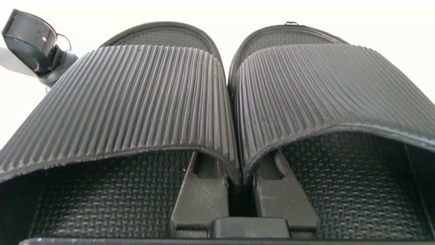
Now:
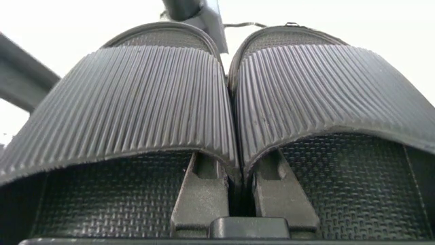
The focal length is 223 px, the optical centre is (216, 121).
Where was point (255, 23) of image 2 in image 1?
hidden
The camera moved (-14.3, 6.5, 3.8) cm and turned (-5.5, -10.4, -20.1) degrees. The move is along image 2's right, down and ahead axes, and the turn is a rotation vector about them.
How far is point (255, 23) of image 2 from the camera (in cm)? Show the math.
Same point in image 1: hidden, so can't triangulate
Depth by eye ≈ 79.1 cm
